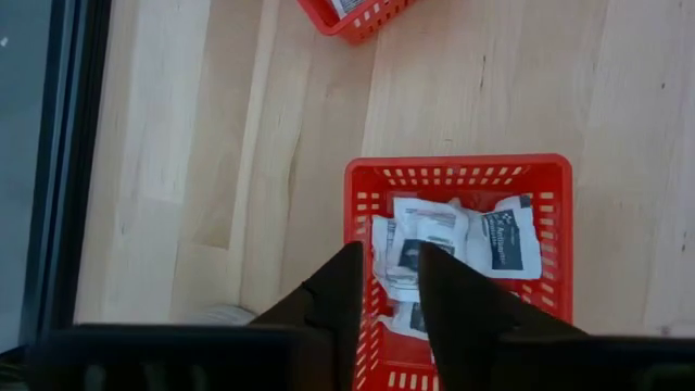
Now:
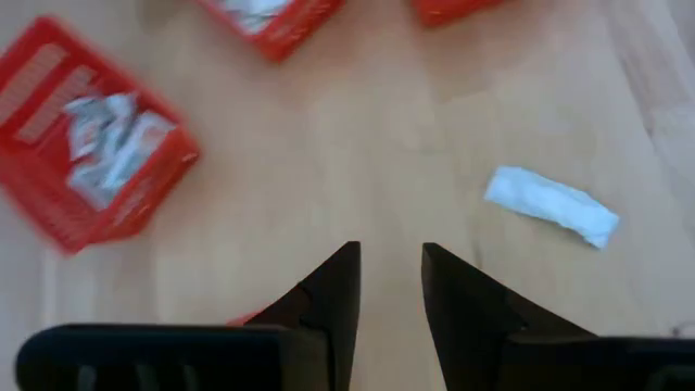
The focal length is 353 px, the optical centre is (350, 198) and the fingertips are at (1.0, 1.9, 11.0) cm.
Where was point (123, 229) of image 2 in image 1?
[358, 32]
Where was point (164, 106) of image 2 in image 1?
out of view
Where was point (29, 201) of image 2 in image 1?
out of view
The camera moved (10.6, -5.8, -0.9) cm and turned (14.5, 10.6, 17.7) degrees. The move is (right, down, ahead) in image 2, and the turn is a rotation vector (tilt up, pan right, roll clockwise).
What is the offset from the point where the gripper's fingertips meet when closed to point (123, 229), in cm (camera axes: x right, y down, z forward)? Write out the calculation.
Same point in image 1: (358, 32)
Lens distortion: small
With the camera's turn undone = (358, 32) rotated by (-14.5, -10.6, -17.7) degrees = (260, 142)
Parallax in x = 260 − 123 = 137 px
Pixels from centre = 260 − 350 = -90 px
Depth = (focal length × move right − pixels from centre × move ahead) ÷ parallax = (353 × 10.6 − (-90) × (-0.9)) ÷ 137 = (3741.8 − 81) ÷ 137 = 3660.8 ÷ 137 = 26.7 cm
Right of the camera ≈ -17.4 cm
Down from the camera ≈ 2.4 cm
From the fingertips = (right, down, depth) − fingertips = (-17.4, 2.4, 26.7) − (1.0, 1.9, 11.0) = (-18.4, 0.5, 15.7) cm
Between the fingers? no
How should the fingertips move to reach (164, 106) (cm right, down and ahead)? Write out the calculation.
Same point in image 1: out of view, so can't triangulate
Depth ≈ 24.5 cm
Right of the camera = (x − centre x) × depth ÷ focal length = (164 − 350) × 24.5 ÷ 353 = -12.9 cm
Down from the camera = (y − centre y) × depth ÷ focal length = (106 − 198) × 24.5 ÷ 353 = -6.4 cm
From the fingertips = (right, down, depth) − fingertips = (-12.9, -6.4, 24.5) − (1.0, 1.9, 11.0) = (-13.9, -8.3, 13.5) cm
Between the fingers? no
